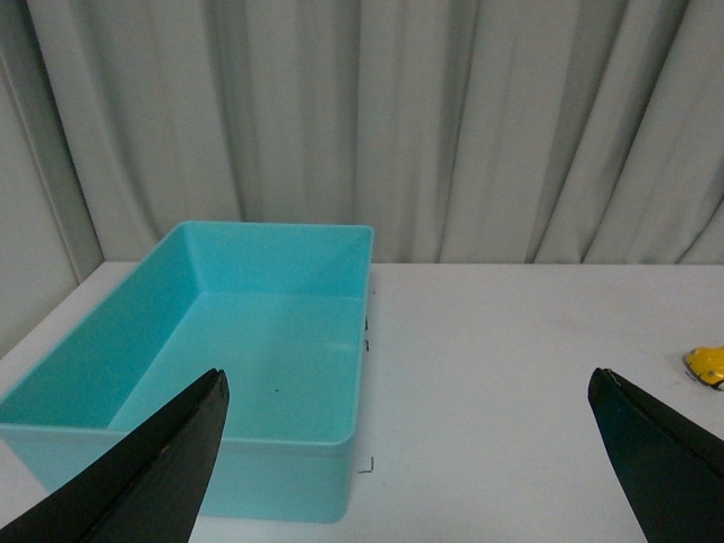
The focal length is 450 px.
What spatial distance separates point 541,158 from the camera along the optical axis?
536 mm

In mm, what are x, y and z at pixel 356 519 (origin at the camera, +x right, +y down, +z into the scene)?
(-4, 181, 337)

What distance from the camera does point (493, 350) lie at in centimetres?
51.9

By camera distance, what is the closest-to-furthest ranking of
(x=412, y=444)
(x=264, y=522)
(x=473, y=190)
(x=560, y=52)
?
(x=264, y=522) < (x=412, y=444) < (x=560, y=52) < (x=473, y=190)

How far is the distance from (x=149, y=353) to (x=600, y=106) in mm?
575

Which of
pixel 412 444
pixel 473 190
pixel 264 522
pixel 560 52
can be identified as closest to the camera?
pixel 264 522

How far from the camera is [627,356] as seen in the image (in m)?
0.513

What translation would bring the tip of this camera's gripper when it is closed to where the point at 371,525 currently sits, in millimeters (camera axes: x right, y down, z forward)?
(-2, 163, 232)

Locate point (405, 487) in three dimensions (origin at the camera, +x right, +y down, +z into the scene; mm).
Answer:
(35, 168, 362)

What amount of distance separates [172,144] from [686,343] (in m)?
0.657

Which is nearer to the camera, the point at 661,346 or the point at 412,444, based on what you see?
the point at 412,444

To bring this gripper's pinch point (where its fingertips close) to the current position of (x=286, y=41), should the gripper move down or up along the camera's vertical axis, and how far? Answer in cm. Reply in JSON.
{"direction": "up", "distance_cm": 26.6}

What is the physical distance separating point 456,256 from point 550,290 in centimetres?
15.3

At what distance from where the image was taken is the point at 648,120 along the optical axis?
1.700ft

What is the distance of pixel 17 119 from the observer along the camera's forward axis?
49.2 cm

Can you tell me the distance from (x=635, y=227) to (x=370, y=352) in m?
0.401

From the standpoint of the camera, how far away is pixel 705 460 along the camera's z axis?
0.071 meters

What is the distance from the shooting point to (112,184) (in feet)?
1.790

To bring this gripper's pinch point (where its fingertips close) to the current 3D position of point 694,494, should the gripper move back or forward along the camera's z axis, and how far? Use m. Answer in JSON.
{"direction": "back", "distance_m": 0.028}

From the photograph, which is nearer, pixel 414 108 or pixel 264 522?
pixel 264 522

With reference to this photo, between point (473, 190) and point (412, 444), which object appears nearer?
point (412, 444)

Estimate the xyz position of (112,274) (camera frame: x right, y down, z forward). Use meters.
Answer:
(-0.340, -0.005, 0.613)

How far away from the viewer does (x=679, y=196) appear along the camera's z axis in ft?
1.835

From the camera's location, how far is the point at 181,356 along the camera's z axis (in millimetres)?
485

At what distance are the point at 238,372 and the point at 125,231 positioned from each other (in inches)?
10.45

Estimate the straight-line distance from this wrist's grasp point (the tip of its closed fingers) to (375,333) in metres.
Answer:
0.442

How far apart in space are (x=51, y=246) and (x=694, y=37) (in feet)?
2.553
